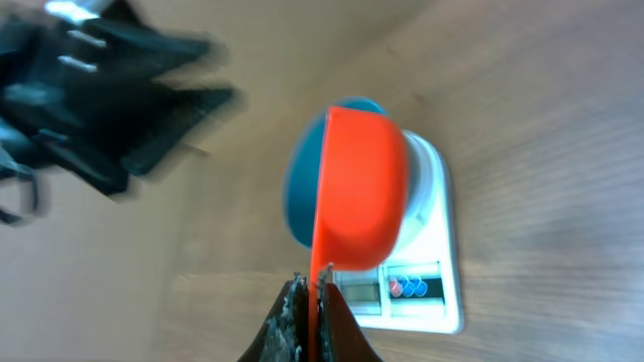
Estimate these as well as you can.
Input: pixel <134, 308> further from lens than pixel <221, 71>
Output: Yes
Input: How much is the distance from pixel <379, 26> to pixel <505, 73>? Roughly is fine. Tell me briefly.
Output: The distance separating pixel <379, 26> and pixel <505, 73> is roughly 24 cm.
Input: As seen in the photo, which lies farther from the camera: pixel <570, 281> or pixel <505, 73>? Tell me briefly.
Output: As for pixel <570, 281> and pixel <505, 73>, the farther away is pixel <505, 73>.
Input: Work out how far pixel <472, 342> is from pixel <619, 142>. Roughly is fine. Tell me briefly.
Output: Pixel <472, 342> and pixel <619, 142> are 20 cm apart.
